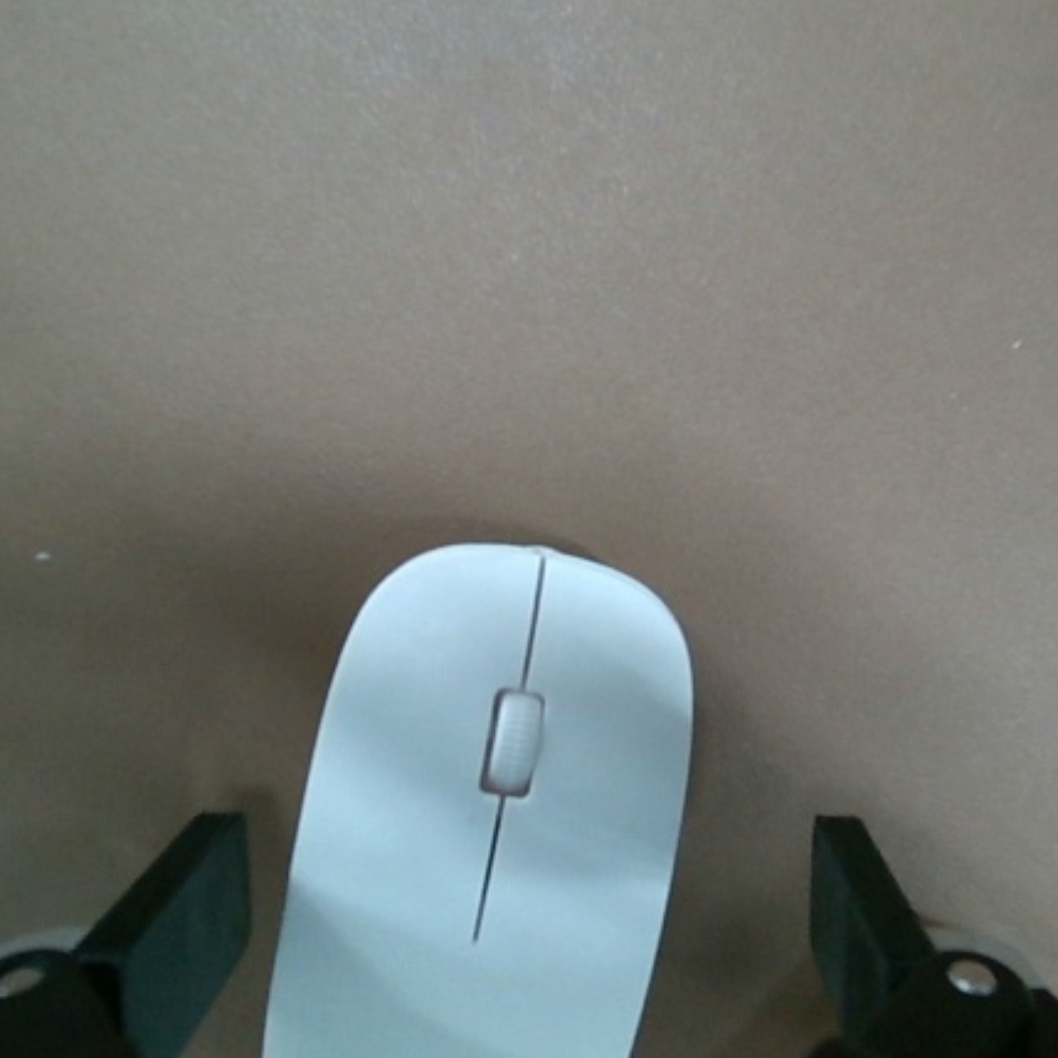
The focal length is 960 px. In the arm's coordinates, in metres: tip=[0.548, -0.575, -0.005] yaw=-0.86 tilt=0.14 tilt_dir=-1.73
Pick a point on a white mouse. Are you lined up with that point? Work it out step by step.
White mouse: at (494, 792)
Spot straight below the gripper: (532, 838)
Offset right in the picture ≈ -0.006 m
Offset up in the picture ≈ 0.014 m
Picture right, in the arm's axes = (cos(yaw), sin(yaw)) = (cos(-0.86), sin(-0.86)) = (0.652, -0.758)
Picture up, in the arm's axes = (-sin(yaw), cos(yaw)) = (0.758, 0.652)
Move = offset right × picture right + offset up × picture up = -0.006 × (0.652, -0.758) + 0.014 × (0.758, 0.652) = (0.007, 0.014) m
Goal = tip + move = (0.548, -0.575) + (0.007, 0.014) = (0.555, -0.561) m
Distance to move = √(0.007² + 0.014²) = 0.016 m
Lined up (within 0.02 m)? 0.016 < 0.02, so yes
